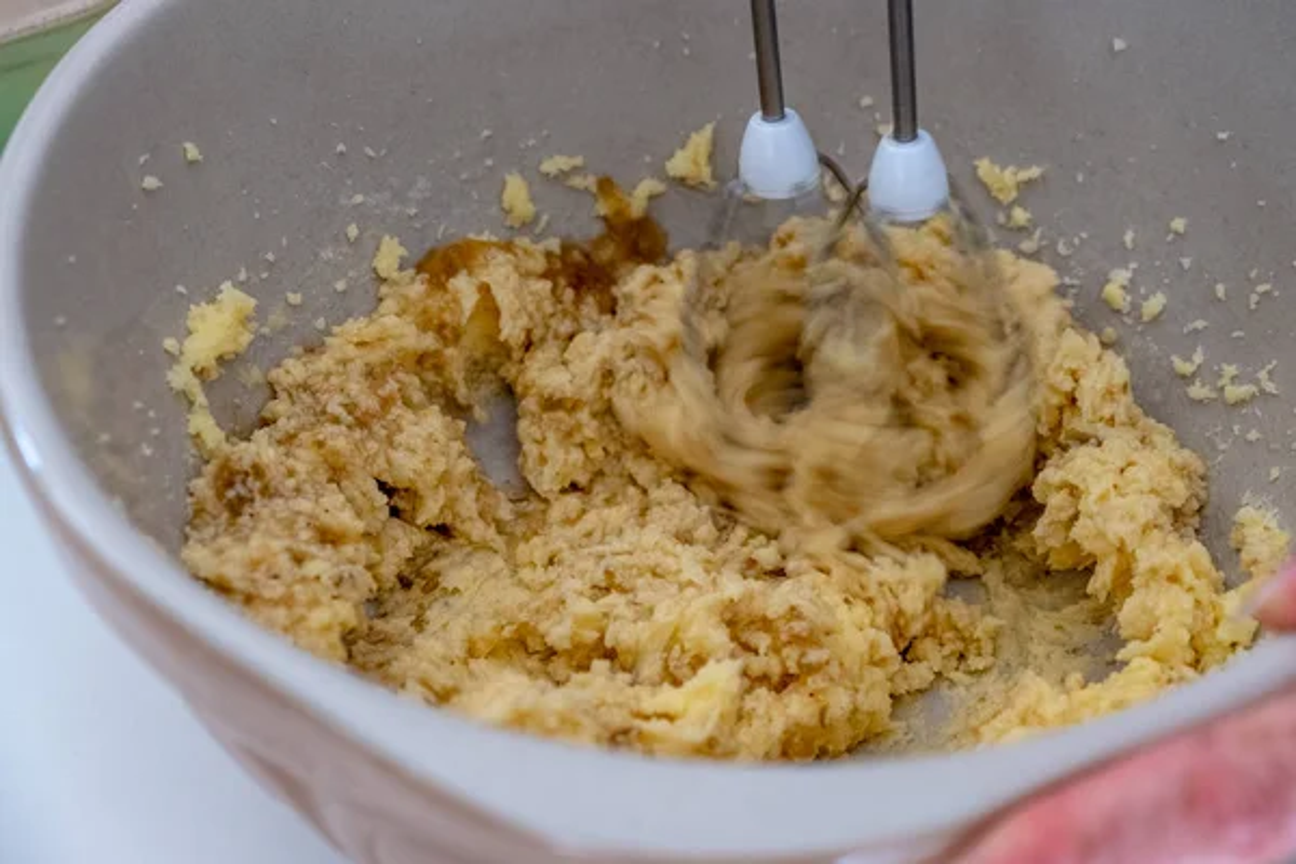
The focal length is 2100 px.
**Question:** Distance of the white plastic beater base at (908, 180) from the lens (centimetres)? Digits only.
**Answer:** 35.3

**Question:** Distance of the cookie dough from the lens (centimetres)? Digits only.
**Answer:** 38.9

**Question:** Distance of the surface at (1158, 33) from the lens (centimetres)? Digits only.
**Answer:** 37.8

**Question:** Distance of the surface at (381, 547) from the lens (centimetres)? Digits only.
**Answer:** 37.6

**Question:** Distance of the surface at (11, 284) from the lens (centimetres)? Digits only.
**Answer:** 31.5

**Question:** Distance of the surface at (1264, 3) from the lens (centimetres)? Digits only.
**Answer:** 36.2

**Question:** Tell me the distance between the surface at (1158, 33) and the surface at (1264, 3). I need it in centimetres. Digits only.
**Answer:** 2.1

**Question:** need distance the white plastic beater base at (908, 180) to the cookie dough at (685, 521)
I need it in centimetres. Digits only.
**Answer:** 7.8

